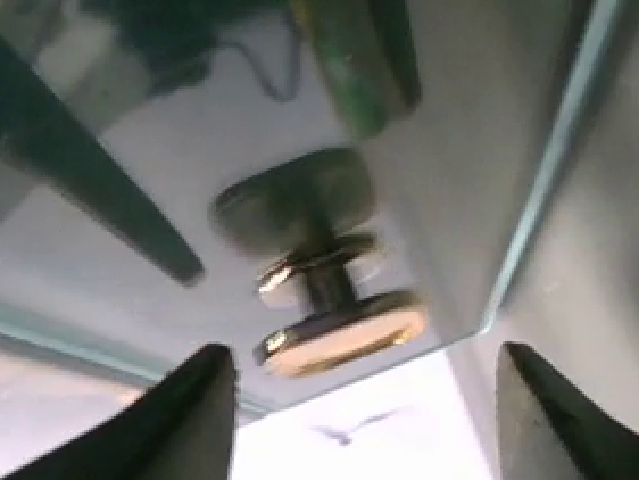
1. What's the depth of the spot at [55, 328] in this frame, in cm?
14.1
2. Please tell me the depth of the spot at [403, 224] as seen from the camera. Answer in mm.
148
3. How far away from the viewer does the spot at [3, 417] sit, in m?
0.171
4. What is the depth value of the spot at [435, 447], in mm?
817
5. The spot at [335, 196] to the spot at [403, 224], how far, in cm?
2.3
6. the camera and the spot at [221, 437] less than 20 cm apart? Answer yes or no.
yes
